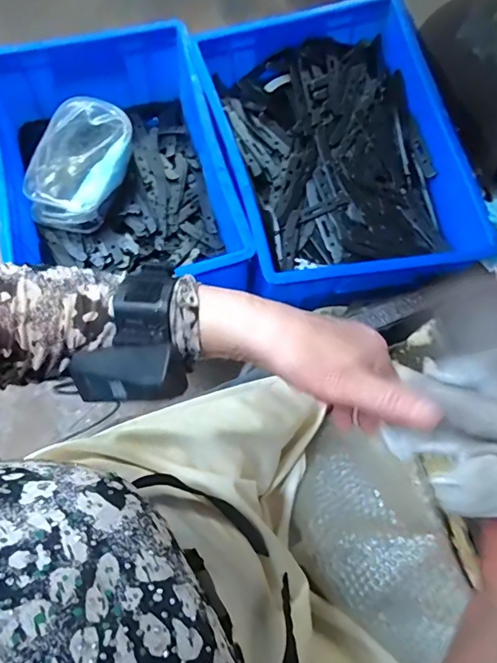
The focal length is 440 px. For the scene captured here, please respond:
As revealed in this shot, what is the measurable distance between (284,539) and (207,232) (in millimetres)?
463

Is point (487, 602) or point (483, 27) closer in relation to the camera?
point (487, 602)

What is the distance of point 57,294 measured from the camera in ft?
0.903

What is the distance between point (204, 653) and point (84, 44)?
0.767 meters

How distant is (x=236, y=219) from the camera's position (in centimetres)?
58.7

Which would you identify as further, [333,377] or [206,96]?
[206,96]

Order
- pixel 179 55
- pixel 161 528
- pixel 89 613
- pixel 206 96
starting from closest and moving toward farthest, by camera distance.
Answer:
pixel 89 613 < pixel 161 528 < pixel 206 96 < pixel 179 55

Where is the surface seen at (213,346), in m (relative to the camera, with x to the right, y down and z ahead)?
(-0.022, 0.010, 0.284)

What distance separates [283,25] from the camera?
0.696 metres

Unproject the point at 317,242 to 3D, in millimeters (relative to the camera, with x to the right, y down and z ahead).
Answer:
(98, -125, 659)

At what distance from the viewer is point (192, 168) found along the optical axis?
2.378 feet

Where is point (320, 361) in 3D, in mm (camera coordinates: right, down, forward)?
(43, 19, 271)

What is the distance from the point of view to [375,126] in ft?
2.247

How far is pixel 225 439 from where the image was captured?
0.500 metres

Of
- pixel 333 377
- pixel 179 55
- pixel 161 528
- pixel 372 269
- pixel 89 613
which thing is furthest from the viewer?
pixel 179 55

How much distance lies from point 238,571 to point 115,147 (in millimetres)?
587

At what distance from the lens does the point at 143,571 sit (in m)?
0.184

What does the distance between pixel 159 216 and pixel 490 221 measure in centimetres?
45.0

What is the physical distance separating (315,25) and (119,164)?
1.154 feet

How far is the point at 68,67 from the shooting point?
0.688 metres

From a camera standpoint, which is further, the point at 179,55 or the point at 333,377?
the point at 179,55

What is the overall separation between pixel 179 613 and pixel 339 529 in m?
0.419

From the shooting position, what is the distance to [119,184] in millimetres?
665
